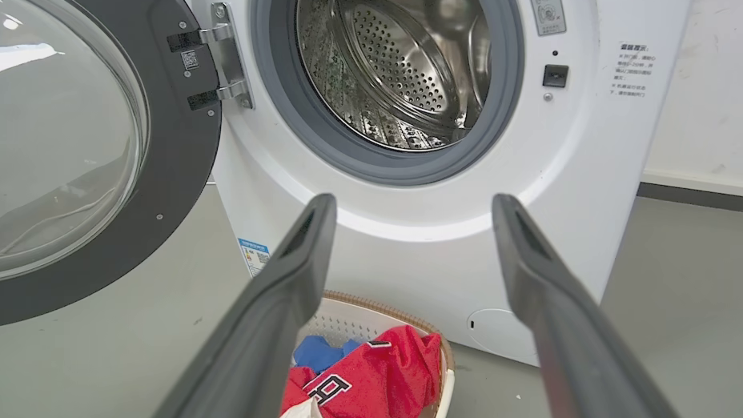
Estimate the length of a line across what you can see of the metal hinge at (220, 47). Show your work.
Physical size ≈ 11.5 cm
Endpoints: (211, 8), (233, 97)
Size in pixels = √((233 − 211)² + (97 − 8)²) = 92 px
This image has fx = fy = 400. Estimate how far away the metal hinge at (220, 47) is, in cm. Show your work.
Distance from the camera = focal length × physical size / size in pixels = 400 × 11.5 / 92 = 50.0 cm
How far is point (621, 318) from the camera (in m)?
0.710
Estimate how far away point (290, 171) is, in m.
0.605
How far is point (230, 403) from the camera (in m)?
0.061
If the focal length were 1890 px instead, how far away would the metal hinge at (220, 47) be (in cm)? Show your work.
Distance from the camera = focal length × physical size / size in pixels = 1890 × 11.5 / 92 = 236.2 cm
